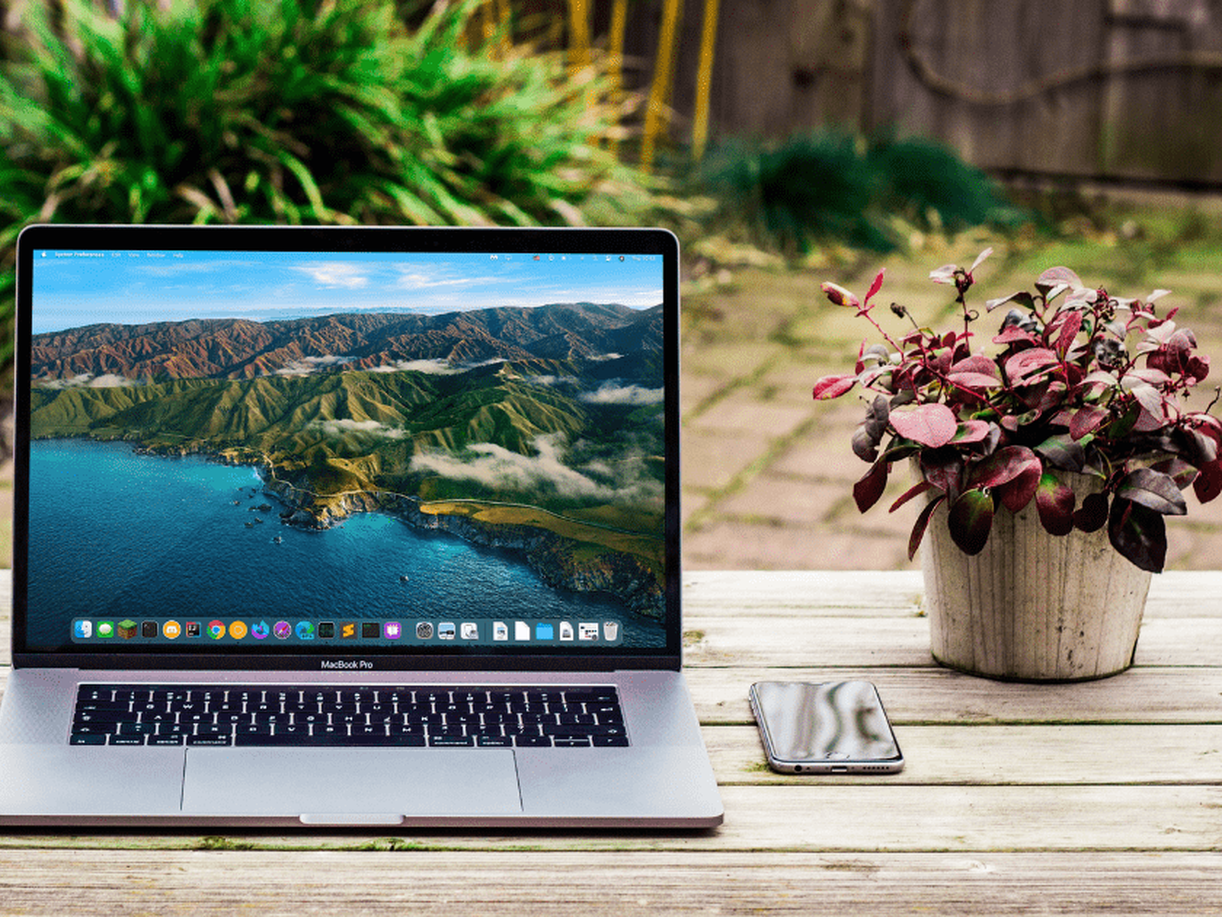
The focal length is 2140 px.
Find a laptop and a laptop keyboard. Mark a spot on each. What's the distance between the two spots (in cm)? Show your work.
Laptop: at (346, 530), depth ~ 112.0 cm
Laptop keyboard: at (342, 716), depth ~ 107.4 cm
Offset across the image ~ 9.2 cm
Depth offset = 112.0 - 107.4 = 4.6 cm
Straight-line distance = sqrt(offset across the image**2 + depth offset**2) = sqrt(9.2**2 + 4.6**2) = 10.3 cm
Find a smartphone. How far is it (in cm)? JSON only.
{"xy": [824, 727], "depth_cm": 109.0}
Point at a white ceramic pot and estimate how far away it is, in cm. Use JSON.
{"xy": [1032, 600], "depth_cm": 113.0}
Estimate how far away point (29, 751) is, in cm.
104.7
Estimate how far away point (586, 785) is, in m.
1.02
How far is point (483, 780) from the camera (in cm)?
102.0
